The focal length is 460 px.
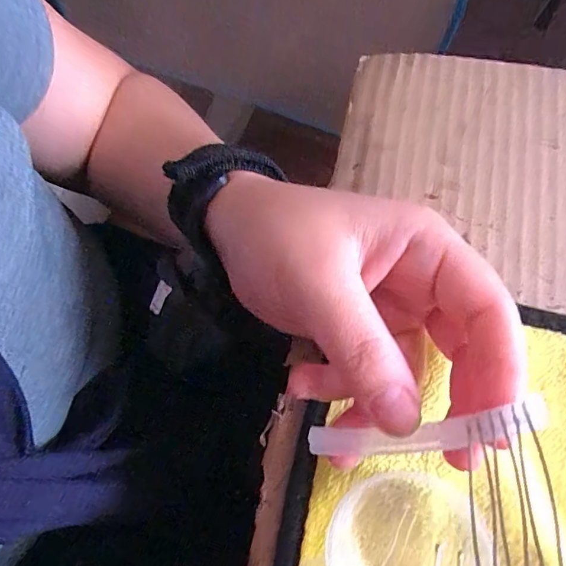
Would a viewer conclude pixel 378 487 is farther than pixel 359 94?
No

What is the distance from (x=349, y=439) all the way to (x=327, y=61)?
352 mm

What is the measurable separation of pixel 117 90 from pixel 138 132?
0.092 feet

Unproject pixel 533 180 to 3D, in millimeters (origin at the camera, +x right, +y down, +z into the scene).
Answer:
(126, -52, 230)

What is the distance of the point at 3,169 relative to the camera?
184mm

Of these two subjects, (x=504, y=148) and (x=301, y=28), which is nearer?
(x=504, y=148)

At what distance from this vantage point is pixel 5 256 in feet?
0.588

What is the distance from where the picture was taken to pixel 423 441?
128mm

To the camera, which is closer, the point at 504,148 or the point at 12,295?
the point at 12,295

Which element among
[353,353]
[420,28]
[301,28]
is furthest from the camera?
[301,28]

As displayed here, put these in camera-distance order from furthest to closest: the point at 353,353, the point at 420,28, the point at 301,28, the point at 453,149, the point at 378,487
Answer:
1. the point at 301,28
2. the point at 420,28
3. the point at 453,149
4. the point at 378,487
5. the point at 353,353

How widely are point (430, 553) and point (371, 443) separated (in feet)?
0.224

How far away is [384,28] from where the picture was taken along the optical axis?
35.1 cm

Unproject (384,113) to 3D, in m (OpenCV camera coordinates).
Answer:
(0.054, -0.090, 0.243)

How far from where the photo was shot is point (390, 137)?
23.8 centimetres

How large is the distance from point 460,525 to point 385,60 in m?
0.234

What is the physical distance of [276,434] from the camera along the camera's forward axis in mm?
190

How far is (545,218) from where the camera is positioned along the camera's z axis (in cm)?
22.2

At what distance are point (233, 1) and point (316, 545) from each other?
0.402 m

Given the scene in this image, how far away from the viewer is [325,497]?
0.563 feet

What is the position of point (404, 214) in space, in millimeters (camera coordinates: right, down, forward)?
(39, -22, 149)

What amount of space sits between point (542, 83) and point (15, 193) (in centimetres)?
26.8

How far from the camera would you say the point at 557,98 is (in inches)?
9.67
